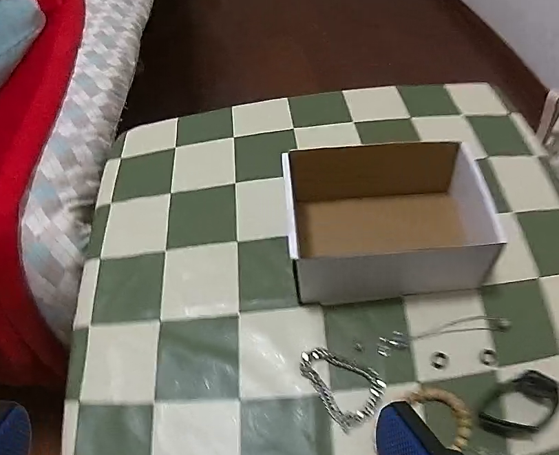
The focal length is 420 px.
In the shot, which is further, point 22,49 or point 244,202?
point 22,49

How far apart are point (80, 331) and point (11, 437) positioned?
326 mm

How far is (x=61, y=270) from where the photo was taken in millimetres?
443

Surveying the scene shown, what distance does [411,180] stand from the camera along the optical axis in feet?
1.366

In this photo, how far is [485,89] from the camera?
536mm

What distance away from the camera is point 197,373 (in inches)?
13.31

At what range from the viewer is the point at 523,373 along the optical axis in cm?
30.8

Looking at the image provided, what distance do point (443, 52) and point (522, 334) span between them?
4.375 ft

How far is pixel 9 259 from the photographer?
418 millimetres

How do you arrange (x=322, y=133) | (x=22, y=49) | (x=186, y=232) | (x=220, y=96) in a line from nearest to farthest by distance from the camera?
(x=186, y=232) → (x=322, y=133) → (x=22, y=49) → (x=220, y=96)

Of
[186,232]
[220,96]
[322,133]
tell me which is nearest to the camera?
[186,232]

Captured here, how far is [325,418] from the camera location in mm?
308

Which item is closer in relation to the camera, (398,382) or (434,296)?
(398,382)

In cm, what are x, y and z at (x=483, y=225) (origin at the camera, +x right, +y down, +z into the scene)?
(18.1, -0.7, 34.3)

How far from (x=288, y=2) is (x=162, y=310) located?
5.678ft

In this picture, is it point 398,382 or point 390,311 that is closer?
point 398,382

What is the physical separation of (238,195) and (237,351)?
0.175 metres

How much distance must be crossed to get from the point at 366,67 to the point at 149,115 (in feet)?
2.415

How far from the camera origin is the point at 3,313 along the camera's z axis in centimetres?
45.0

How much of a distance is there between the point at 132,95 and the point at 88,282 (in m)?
1.165

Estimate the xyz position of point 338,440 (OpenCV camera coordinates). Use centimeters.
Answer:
(5.1, 16.1, 29.5)

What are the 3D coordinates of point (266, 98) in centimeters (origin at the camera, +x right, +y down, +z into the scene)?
(-2.9, -40.2, 127.7)

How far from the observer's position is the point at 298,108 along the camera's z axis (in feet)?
1.751
